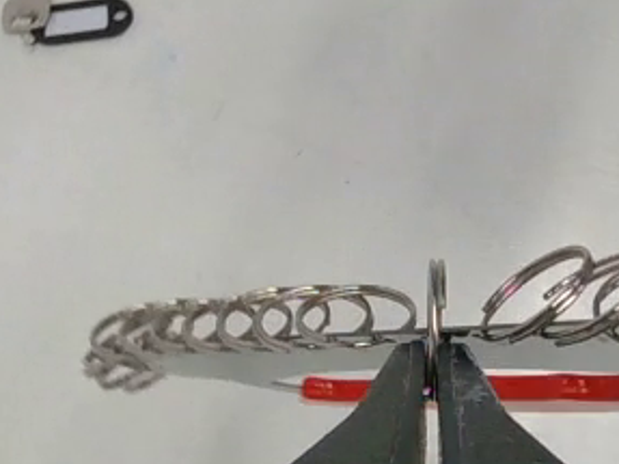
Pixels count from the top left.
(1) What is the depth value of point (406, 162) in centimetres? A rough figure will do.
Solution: 38 centimetres.
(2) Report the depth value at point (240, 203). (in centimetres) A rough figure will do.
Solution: 38 centimetres.
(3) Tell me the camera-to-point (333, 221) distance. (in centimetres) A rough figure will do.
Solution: 37 centimetres.
